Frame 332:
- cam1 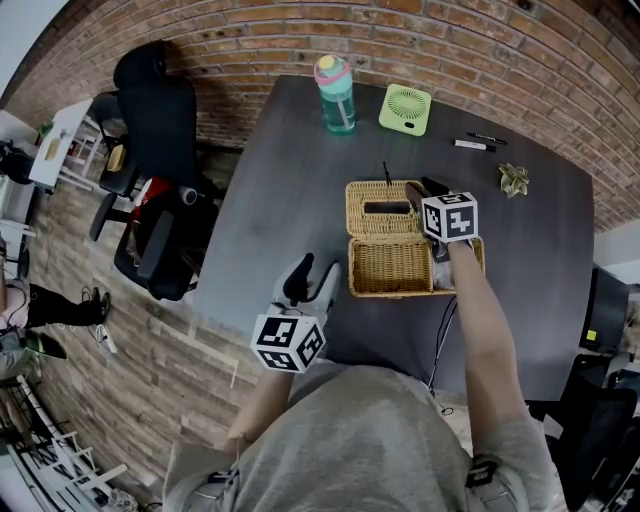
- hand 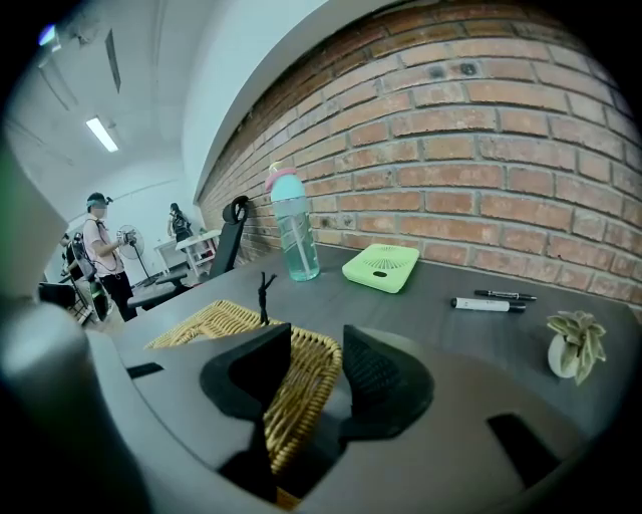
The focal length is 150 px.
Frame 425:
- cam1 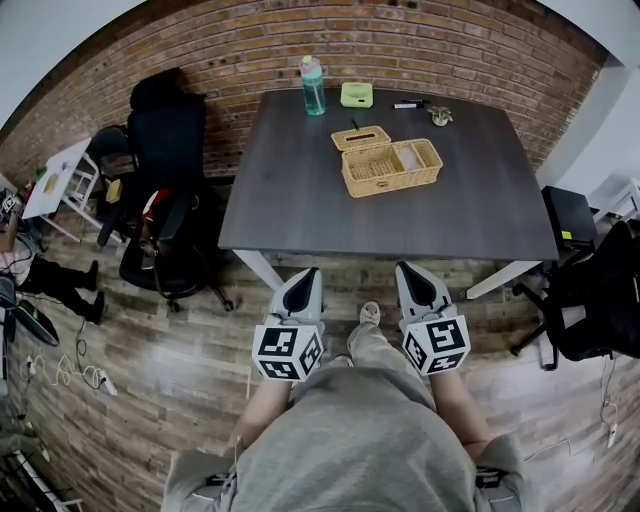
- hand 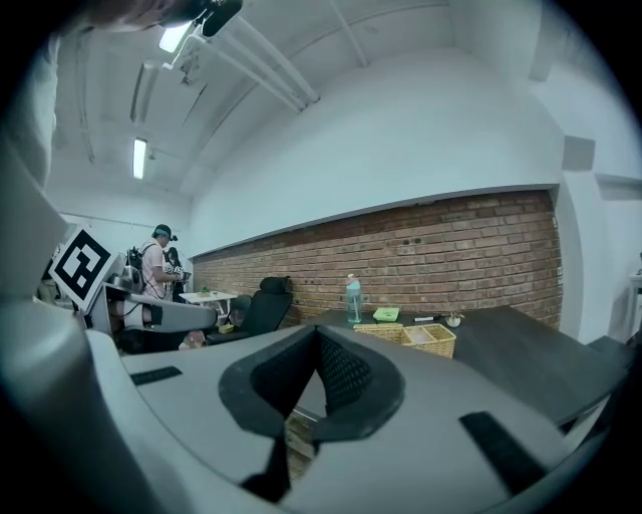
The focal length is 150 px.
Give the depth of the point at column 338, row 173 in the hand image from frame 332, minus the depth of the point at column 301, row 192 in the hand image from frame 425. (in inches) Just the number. -29.8
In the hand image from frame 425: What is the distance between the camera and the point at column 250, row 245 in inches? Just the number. 68.8
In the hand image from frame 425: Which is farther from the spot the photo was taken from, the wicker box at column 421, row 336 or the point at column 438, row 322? point at column 438, row 322
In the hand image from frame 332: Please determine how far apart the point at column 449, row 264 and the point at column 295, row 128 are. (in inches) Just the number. 25.5
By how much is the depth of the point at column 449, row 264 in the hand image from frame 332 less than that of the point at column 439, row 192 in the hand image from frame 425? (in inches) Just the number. 14.5
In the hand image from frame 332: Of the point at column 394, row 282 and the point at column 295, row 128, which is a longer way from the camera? point at column 295, row 128
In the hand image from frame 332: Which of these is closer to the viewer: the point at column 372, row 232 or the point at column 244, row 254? point at column 372, row 232
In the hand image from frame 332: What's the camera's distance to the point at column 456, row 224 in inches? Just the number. 10.5
